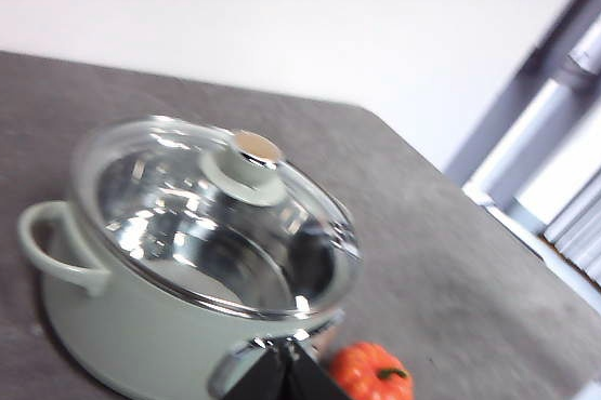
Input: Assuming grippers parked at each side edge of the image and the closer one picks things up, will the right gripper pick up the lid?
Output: no
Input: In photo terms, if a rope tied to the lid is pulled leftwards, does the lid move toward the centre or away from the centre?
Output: away from the centre
